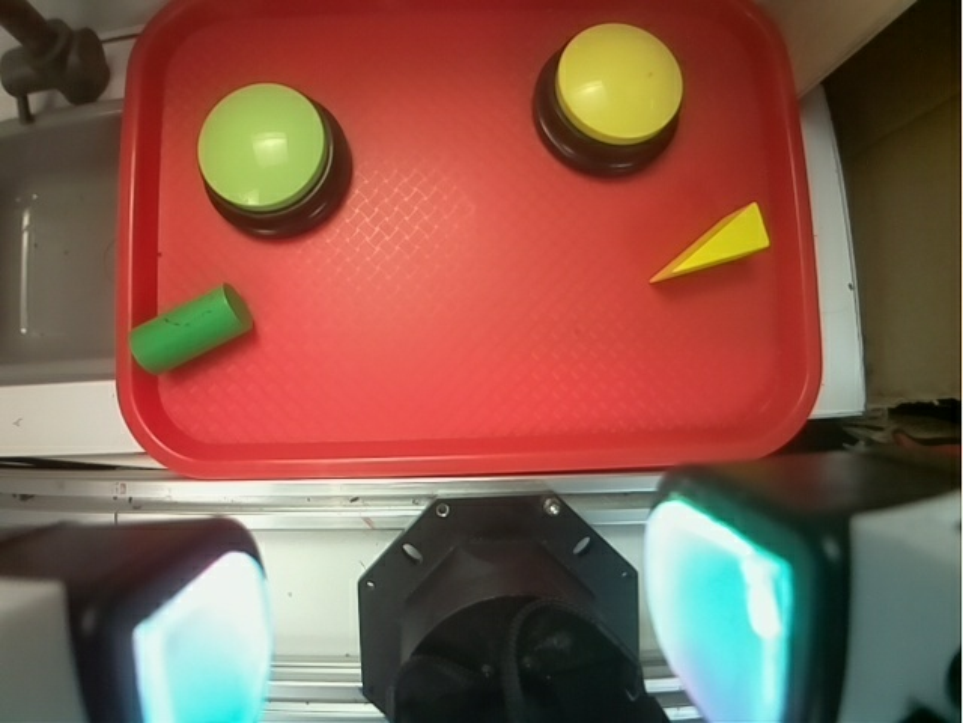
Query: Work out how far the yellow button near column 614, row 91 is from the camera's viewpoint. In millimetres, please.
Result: Approximately 261 mm.
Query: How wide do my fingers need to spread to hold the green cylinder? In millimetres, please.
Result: Best guess: 28 mm.
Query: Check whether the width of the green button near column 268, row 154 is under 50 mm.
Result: No
